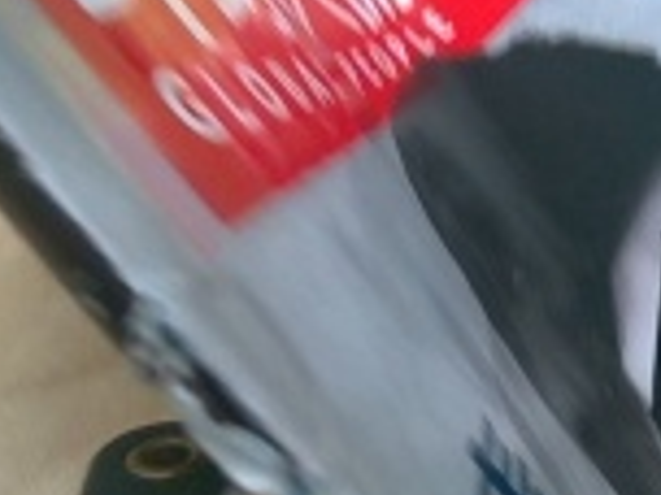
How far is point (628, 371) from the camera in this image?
0.459 ft

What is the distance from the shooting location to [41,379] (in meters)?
0.147

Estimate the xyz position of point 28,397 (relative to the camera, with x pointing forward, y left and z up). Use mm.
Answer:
(145, 45, -22)

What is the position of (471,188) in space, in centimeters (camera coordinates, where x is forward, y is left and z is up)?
(15.1, -2.3, 0.9)

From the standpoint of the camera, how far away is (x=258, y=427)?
0.066 m

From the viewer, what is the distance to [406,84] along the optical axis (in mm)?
158

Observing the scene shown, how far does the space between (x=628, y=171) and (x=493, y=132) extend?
26 millimetres

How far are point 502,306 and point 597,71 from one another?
64mm

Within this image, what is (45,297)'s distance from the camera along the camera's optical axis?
0.153 m

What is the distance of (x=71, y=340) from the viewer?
0.150 meters

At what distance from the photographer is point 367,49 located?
0.155 metres

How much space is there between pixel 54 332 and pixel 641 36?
0.122 meters

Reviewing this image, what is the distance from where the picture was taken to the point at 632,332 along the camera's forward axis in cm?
14.6

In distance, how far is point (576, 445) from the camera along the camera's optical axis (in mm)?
130

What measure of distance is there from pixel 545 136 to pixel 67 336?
0.088 metres

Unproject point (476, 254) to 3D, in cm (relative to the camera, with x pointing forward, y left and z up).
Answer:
(14.2, -2.2, -0.1)
